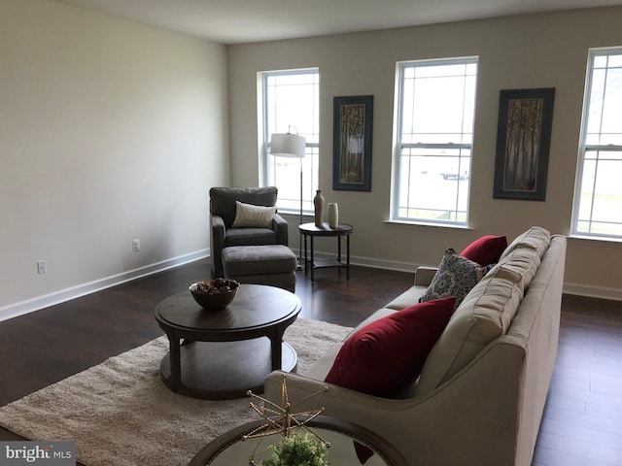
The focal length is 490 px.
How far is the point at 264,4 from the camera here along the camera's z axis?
4.18m

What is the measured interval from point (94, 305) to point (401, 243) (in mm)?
3155

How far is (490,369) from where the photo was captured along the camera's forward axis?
135cm

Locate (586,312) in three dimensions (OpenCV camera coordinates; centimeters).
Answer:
(234, 67, 414)

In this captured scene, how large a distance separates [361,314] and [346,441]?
274 cm

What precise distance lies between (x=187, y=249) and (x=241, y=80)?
222 centimetres

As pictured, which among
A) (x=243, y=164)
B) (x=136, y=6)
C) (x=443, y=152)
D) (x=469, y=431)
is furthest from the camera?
(x=243, y=164)

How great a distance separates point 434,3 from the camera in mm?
4117

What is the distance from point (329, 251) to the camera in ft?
19.3

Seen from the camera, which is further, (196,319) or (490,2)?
(490,2)

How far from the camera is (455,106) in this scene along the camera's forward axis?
5.02 m

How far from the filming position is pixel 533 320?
1.55m

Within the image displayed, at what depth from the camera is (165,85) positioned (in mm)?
5309

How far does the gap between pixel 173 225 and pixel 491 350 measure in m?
4.76

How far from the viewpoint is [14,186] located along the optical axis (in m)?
3.92

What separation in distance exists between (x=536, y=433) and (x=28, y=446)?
7.73ft

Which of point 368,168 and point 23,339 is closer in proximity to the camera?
point 23,339

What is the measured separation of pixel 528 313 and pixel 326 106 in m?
4.39

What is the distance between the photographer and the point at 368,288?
15.6 feet

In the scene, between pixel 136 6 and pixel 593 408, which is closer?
pixel 593 408

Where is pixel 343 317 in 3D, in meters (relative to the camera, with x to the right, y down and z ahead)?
(0.26, 0.69, 3.96)

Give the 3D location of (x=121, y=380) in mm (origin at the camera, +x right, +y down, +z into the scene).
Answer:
(-1125, 876, 2908)

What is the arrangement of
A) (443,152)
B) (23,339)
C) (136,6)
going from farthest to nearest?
1. (443,152)
2. (136,6)
3. (23,339)
